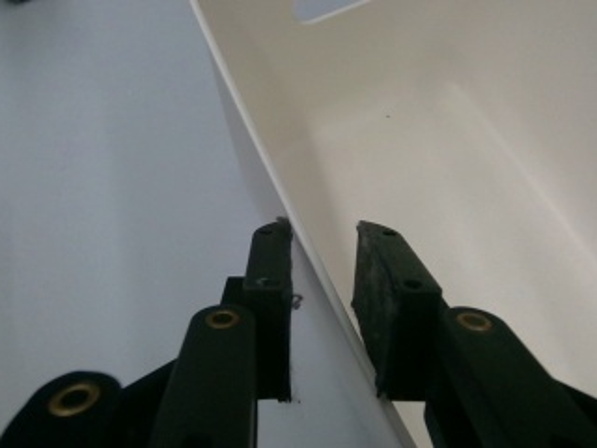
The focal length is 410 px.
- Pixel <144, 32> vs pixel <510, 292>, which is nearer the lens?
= pixel <510, 292>
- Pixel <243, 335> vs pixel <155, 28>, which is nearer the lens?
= pixel <243, 335>
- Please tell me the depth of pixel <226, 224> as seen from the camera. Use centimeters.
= 24.4
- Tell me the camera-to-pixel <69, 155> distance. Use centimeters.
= 25.2
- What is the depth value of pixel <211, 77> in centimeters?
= 27.6
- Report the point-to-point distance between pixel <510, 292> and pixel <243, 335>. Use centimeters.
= 20.6
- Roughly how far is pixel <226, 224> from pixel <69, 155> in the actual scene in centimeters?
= 11.2
